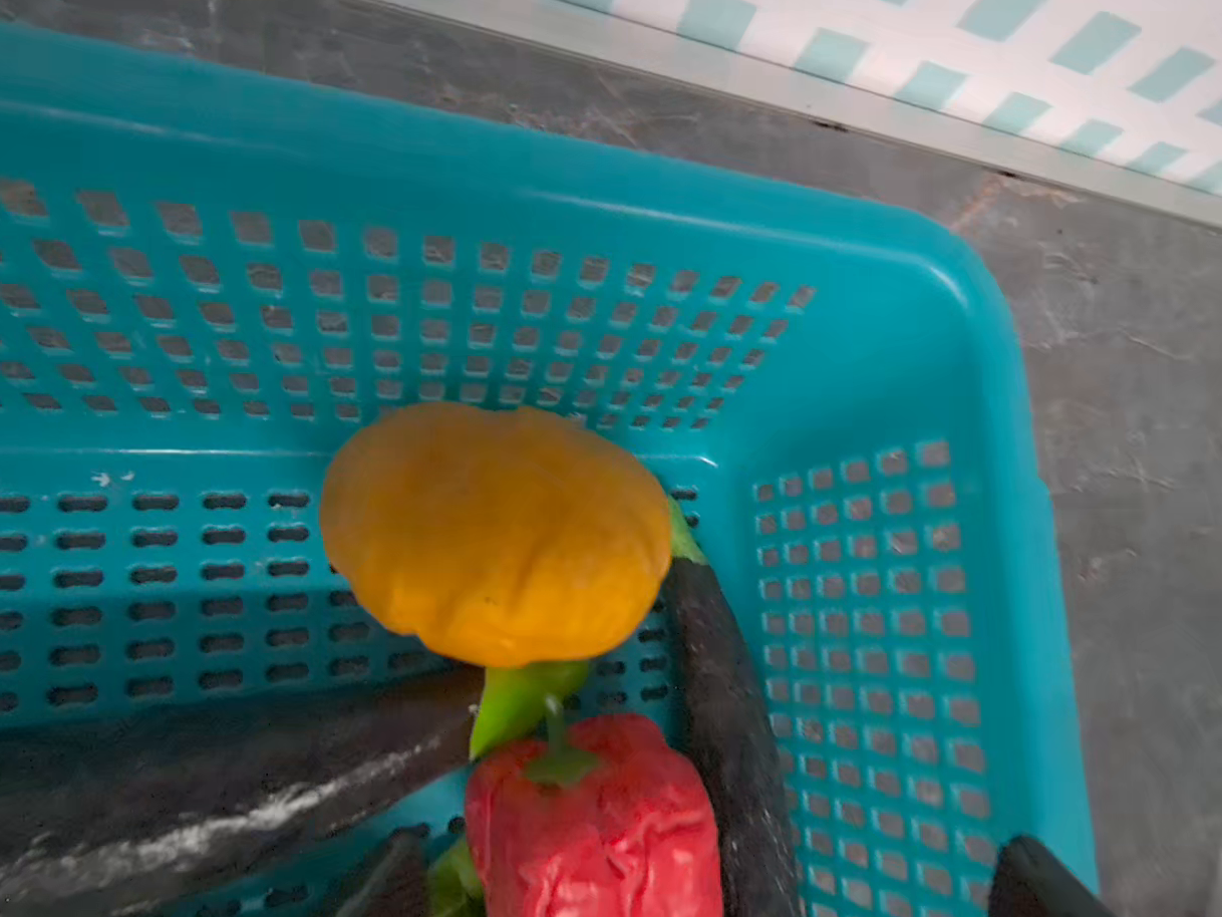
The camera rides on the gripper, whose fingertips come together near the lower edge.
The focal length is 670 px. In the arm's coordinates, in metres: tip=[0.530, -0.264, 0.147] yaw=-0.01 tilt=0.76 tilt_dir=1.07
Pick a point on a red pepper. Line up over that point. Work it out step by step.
Red pepper: at (595, 884)
Spot straight below the gripper: (563, 778)
Error right in the picture ≈ 0.005 m
Error up in the picture ≈ -0.020 m
Picture right, in the arm's axes = (cos(yaw), sin(yaw)) = (cos(-0.01), sin(-0.01)) = (1.000, -0.010)
Picture up, in the arm's axes = (-sin(yaw), cos(yaw)) = (0.010, 1.000)
Move = error right × picture right + error up × picture up = 0.005 × (1.000, -0.010) + (-0.020) × (0.010, 1.000) = (0.005, -0.020) m
Target = tip + move = (0.530, -0.264) + (0.005, -0.020) = (0.535, -0.284) m
Distance to move = √(0.005² + (-0.020)²) = 0.021 m
Lined up before the move (within 0.02 m)? 0.021 ≥ 0.02, so no
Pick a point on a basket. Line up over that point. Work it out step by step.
Basket: at (929, 260)
Spot straight below the gripper: (563, 778)
Error right in the picture ≈ 0.073 m
Error up in the picture ≈ 0.117 m
Picture right, in the arm's axes = (cos(yaw), sin(yaw)) = (cos(-0.01), sin(-0.01)) = (1.000, -0.010)
Picture up, in the arm's axes = (-sin(yaw), cos(yaw)) = (0.010, 1.000)
Move = error right × picture right + error up × picture up = 0.073 × (1.000, -0.010) + 0.117 × (0.010, 1.000) = (0.074, 0.116) m
Target = tip + move = (0.530, -0.264) + (0.074, 0.116) = (0.604, -0.148) m
Distance to move = √(0.074² + 0.116²) = 0.138 m
Lined up before the move (within 0.02 m)? 0.138 ≥ 0.02, so no
